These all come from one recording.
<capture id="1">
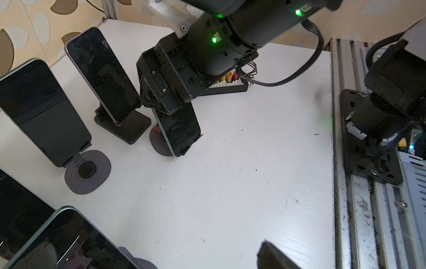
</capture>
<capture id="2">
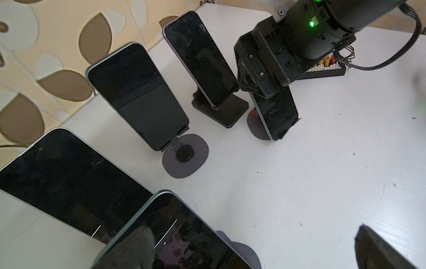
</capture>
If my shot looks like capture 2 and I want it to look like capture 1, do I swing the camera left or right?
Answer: right
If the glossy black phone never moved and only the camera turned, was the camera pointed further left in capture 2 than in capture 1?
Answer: yes
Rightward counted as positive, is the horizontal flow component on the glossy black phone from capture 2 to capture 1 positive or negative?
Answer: negative
